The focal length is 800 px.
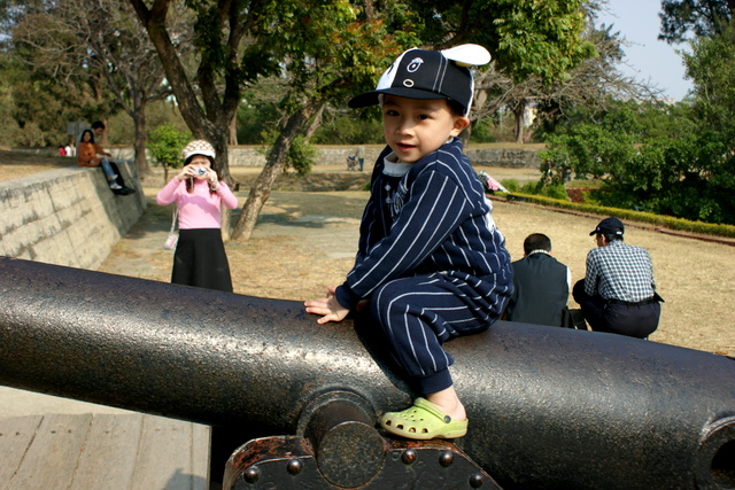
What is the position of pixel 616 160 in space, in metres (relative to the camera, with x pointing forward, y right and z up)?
(21.38, 6.62, 2.26)

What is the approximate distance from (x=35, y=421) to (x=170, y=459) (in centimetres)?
88

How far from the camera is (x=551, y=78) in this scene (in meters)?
12.4

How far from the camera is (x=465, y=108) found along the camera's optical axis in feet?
6.46

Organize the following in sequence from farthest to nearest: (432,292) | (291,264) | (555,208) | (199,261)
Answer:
(555,208) > (291,264) > (199,261) > (432,292)

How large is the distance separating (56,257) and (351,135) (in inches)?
1623

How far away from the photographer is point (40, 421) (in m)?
3.94

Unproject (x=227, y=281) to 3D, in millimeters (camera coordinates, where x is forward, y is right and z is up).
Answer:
(6391, -1112, -293)

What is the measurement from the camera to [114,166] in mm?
13734

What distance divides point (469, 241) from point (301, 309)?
0.43 meters

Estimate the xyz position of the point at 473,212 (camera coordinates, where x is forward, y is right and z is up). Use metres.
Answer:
(1.86, 0.25, 0.07)

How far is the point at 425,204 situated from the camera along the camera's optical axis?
1815 mm

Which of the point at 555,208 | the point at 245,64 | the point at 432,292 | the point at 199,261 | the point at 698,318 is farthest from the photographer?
the point at 555,208

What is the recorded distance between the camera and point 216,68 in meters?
12.3

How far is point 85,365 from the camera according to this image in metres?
1.83

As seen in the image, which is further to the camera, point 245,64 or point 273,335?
point 245,64

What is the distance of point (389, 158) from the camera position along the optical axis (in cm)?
205

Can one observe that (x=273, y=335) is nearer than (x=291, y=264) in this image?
Yes

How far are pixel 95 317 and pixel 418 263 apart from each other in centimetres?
75

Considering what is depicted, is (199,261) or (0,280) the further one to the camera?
(199,261)

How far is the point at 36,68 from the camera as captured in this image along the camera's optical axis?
28344mm

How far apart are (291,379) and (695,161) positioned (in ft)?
63.9

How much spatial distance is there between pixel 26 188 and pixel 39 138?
117 ft
